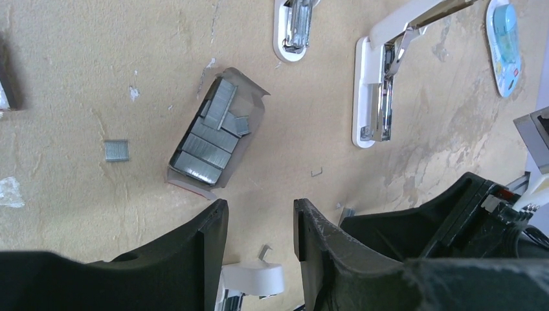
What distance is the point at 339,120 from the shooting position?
267 millimetres

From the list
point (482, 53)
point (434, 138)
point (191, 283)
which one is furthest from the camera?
point (482, 53)

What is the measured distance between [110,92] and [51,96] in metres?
0.028

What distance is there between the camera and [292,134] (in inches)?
9.48

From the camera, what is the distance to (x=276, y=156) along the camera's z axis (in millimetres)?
236

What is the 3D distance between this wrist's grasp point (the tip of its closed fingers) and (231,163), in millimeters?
72

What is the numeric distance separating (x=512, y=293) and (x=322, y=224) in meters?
0.076

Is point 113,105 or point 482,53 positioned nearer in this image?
point 113,105

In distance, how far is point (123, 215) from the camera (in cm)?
18.0

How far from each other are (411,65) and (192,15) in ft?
0.799

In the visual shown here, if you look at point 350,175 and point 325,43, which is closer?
point 325,43

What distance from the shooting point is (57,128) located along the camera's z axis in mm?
153

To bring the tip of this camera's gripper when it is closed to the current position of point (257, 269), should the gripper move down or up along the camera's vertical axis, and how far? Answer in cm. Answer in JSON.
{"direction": "down", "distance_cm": 4.4}

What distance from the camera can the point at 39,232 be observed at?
0.519 feet

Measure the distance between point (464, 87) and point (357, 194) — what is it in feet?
0.772

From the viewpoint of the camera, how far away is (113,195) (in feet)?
0.574

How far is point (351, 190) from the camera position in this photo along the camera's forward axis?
295 mm

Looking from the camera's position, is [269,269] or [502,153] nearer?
[269,269]

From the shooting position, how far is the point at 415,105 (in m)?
0.328

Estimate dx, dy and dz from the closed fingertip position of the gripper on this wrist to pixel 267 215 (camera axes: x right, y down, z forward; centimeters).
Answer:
(-0.2, 2.5, 9.4)

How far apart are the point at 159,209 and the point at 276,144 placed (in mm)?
102

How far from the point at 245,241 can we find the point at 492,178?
19.23 inches

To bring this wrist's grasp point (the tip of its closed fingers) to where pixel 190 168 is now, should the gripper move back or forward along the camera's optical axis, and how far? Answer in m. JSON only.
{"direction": "forward", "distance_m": 0.042}

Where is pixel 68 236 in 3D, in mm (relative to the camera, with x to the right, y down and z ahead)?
(-127, 47, 166)

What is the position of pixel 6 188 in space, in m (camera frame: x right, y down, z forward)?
(-0.145, 0.016, 0.147)

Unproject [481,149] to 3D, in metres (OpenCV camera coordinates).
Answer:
(0.330, -0.014, 0.448)

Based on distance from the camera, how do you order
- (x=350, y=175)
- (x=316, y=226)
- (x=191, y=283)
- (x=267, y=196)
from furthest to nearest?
(x=350, y=175) > (x=267, y=196) > (x=316, y=226) > (x=191, y=283)
